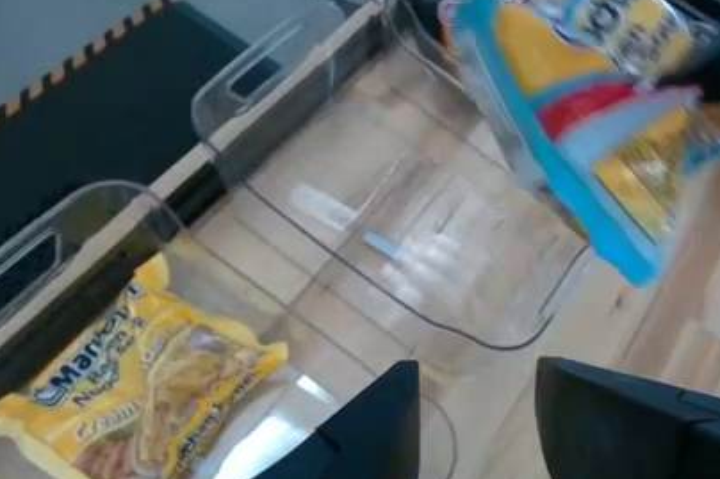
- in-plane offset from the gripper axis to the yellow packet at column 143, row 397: Left by 17 cm and down by 12 cm
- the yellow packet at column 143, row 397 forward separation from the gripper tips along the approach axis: 19 cm
